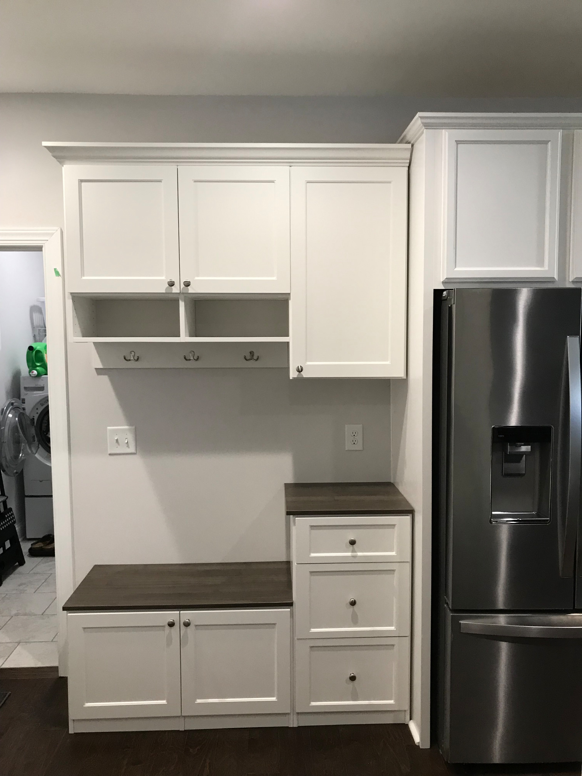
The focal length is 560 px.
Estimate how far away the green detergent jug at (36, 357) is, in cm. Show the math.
Edge pixels: (36, 342), (37, 376)
Real size ≈ 28.8 cm
Size in the image = sqrt((37 - 36)^2 + (376 - 342)^2) = 34 px
Distance = focal length * real size / size in the image = 560 * 28.8 / 34 = 474.4 cm
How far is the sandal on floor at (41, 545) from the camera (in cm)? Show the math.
Edge pixels: (28, 550), (54, 550)
Real size ≈ 20.9 cm
Size in the image = 54 - 28 = 26 px
Distance = focal length * real size / size in the image = 560 * 20.9 / 26 = 450.2 cm
